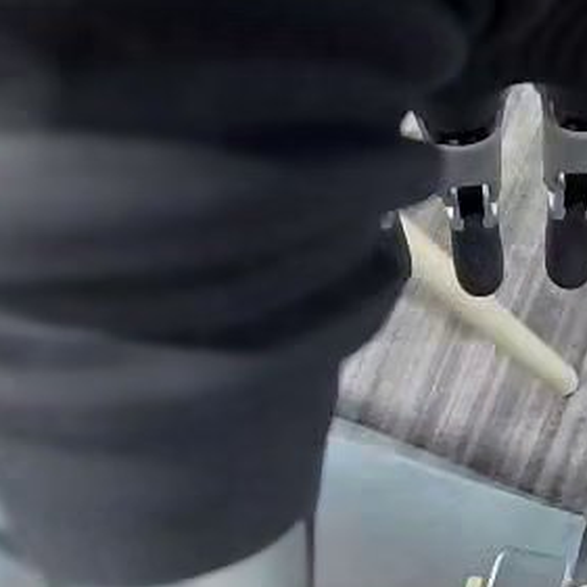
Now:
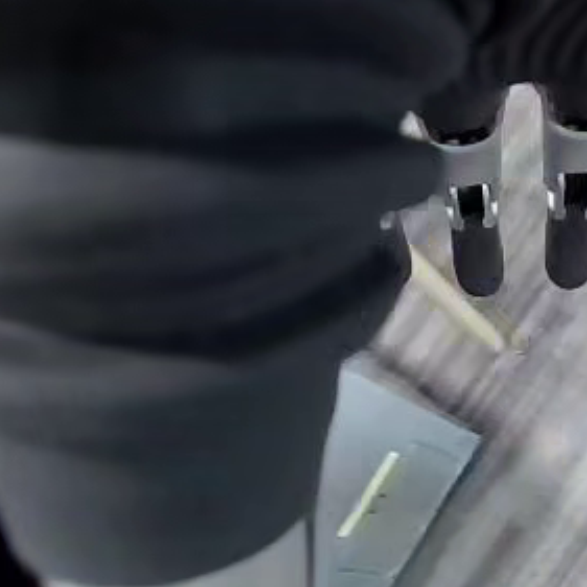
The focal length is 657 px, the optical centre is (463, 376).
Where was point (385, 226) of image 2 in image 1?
on the gripper
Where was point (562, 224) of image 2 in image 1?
on the gripper
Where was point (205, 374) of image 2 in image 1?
on the gripper
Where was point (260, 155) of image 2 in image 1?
on the gripper
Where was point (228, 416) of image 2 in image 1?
on the gripper
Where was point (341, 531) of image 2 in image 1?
out of view
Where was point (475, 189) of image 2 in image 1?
on the gripper
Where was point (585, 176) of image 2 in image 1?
on the gripper
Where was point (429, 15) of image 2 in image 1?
on the gripper
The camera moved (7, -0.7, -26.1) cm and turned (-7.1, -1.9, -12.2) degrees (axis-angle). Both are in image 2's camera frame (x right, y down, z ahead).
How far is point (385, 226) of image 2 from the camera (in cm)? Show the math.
Same point in image 1: it moves with the camera, so can't triangulate
Depth by eye ≈ 6.7 cm
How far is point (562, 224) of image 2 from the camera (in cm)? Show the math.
Same point in image 1: it moves with the camera, so can't triangulate
Depth by eye ≈ 16.8 cm
